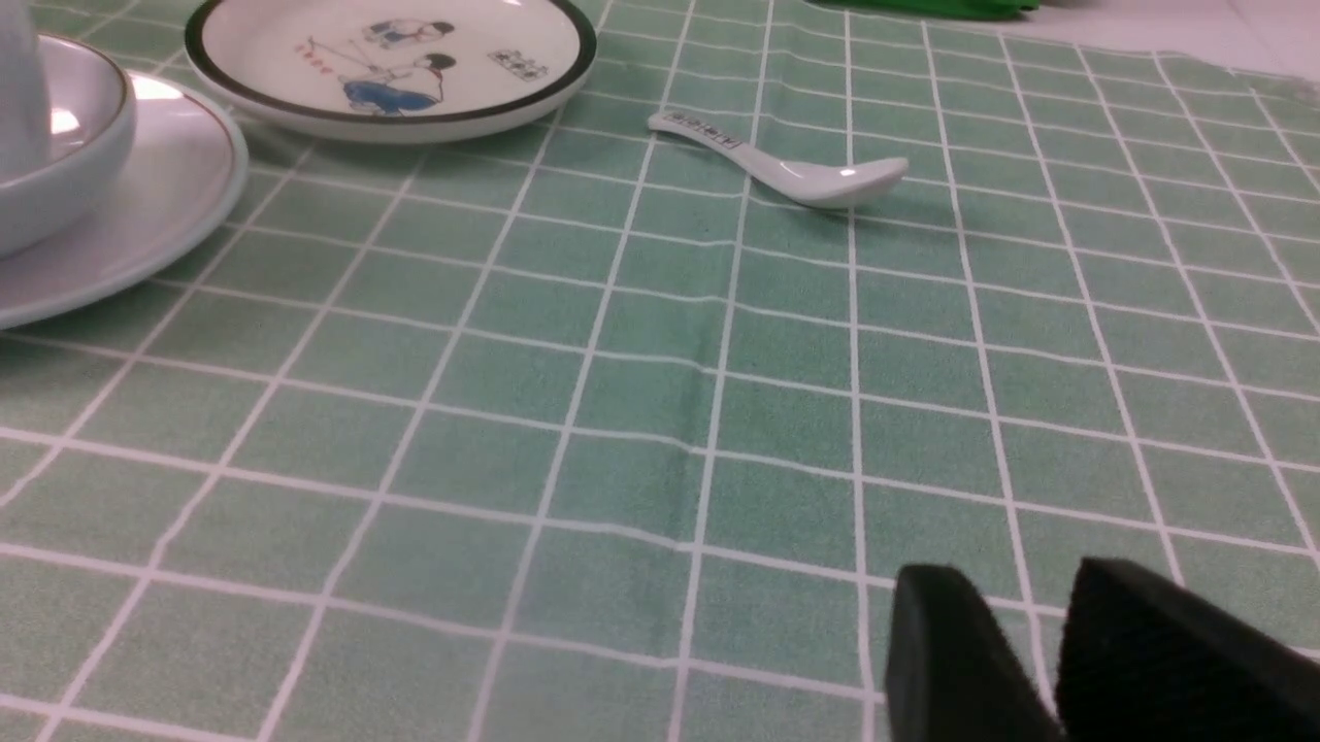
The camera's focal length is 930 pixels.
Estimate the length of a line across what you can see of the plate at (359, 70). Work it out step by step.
Real size ≈ 17.3 cm
Edge pixels: (197, 71), (589, 71)
Apparent size = 589 - 197 = 392 px
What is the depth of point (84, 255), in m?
0.321
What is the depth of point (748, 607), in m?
0.268
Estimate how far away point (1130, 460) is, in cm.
33.0
